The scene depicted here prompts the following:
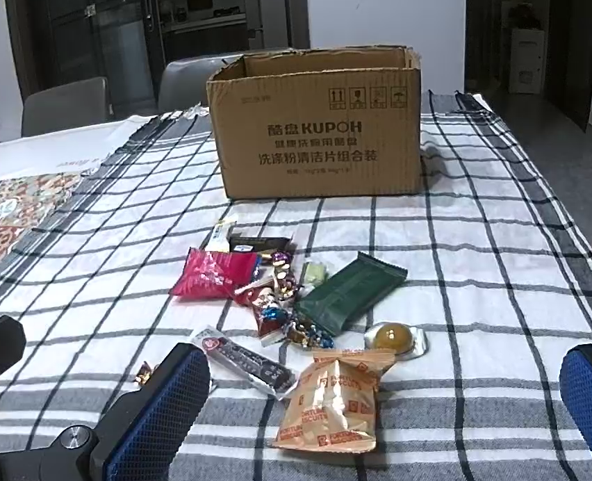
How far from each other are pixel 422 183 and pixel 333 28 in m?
1.199

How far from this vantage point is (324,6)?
55.64 inches

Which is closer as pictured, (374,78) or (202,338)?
(202,338)

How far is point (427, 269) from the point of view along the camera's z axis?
1.196ft

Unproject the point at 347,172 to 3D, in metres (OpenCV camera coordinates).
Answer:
(0.056, -0.076, 0.473)

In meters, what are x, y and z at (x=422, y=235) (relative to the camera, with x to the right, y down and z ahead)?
(0.124, -0.005, 0.410)

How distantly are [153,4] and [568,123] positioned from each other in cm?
275.7

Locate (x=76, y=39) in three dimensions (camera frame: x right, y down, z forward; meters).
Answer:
(-1.127, -0.933, 1.741)

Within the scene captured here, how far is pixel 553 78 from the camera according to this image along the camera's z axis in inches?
111.16

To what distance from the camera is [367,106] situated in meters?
0.422

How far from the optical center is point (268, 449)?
24.5 cm

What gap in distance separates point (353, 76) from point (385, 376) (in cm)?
28.7

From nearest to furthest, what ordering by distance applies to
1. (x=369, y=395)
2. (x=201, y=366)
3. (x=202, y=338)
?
(x=201, y=366) < (x=369, y=395) < (x=202, y=338)

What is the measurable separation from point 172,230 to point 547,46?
140.87 inches

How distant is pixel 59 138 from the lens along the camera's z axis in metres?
0.958

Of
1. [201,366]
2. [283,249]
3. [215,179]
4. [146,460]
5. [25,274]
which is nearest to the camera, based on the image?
[146,460]

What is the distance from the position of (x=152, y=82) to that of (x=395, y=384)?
1.883 metres

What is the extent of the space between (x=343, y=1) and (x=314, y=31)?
6.33 inches

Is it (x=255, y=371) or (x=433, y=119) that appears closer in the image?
(x=255, y=371)

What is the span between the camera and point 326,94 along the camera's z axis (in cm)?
42.2

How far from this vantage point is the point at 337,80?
1.348 ft

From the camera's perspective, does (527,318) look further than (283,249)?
No

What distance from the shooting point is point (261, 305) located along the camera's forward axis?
331mm
